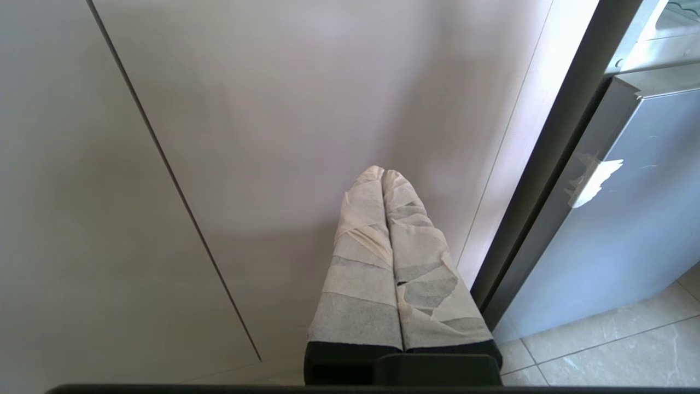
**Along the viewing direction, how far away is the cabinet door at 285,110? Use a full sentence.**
In this image, the depth of the cabinet door at 285,110 is roughly 420 millimetres.

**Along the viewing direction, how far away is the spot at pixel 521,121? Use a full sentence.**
In this image, the depth of the spot at pixel 521,121 is roughly 537 millimetres.

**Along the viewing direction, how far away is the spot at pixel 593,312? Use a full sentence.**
In this image, the depth of the spot at pixel 593,312 is roughly 1036 millimetres.

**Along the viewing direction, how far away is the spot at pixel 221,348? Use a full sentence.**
In this image, the depth of the spot at pixel 221,348 is roughly 801 millimetres.

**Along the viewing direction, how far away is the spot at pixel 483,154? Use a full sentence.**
In this image, the depth of the spot at pixel 483,154 is roughly 565 millimetres.

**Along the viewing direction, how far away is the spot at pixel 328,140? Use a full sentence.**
In this image, the depth of the spot at pixel 328,140 is roughly 466 millimetres.

